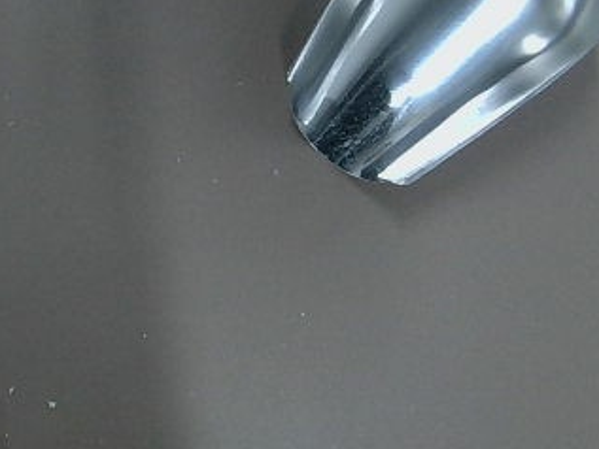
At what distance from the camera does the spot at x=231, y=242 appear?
Somewhere near 388 mm.
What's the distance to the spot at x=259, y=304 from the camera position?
I'd estimate 389 mm.
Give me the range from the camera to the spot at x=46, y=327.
Approximately 385 mm.
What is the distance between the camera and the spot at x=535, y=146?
I'd say 393 mm.
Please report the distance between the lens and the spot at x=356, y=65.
Looks like 367 mm.
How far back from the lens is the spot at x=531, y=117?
Around 393 mm.
